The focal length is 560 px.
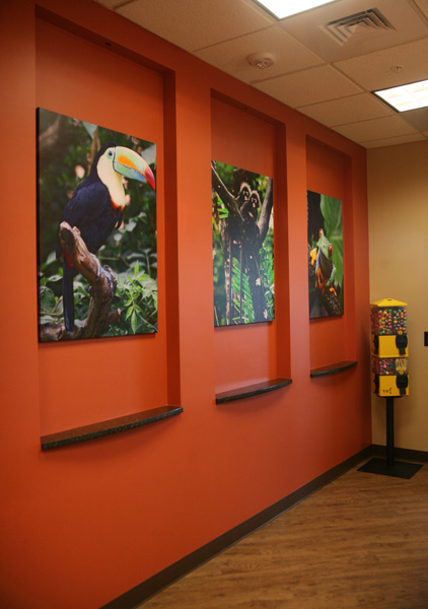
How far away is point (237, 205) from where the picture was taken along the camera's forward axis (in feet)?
12.8

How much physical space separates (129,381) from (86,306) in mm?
525

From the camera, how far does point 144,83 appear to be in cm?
320

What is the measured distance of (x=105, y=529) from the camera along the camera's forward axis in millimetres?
2748

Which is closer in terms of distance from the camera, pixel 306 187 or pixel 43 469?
pixel 43 469

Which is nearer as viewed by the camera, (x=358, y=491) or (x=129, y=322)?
(x=129, y=322)

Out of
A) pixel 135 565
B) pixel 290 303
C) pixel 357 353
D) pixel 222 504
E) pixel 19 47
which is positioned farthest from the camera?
pixel 357 353

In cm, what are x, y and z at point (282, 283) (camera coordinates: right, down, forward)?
(54, -16, 435)

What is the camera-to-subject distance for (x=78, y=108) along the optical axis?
2.80 metres

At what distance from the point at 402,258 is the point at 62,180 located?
152 inches

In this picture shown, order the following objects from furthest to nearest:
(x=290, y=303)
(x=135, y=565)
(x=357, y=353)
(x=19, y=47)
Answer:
1. (x=357, y=353)
2. (x=290, y=303)
3. (x=135, y=565)
4. (x=19, y=47)

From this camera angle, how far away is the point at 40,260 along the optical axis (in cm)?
254

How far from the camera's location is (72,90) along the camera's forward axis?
109 inches

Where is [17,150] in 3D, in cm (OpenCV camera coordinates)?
(-83, -65, 236)

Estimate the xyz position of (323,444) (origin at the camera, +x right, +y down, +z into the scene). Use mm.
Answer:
(935, 1196, 4770)

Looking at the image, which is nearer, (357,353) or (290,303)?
(290,303)

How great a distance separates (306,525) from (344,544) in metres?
0.36

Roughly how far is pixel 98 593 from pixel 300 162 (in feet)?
11.0

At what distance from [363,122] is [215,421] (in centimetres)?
292

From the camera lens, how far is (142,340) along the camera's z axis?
3146 millimetres

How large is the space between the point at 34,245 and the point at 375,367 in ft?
12.2

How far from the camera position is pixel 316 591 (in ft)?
10.1

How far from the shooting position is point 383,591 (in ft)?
10.1
